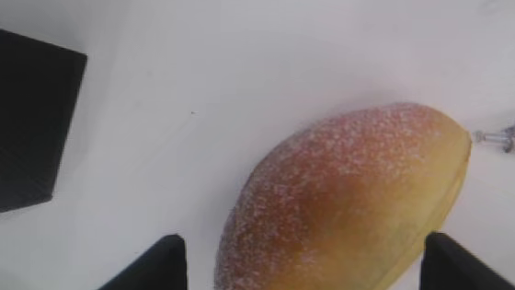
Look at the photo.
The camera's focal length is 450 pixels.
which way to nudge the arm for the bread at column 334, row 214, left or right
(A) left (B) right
B
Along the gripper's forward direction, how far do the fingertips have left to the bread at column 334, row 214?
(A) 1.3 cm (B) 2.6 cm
B
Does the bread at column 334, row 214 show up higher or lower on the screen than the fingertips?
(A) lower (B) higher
B
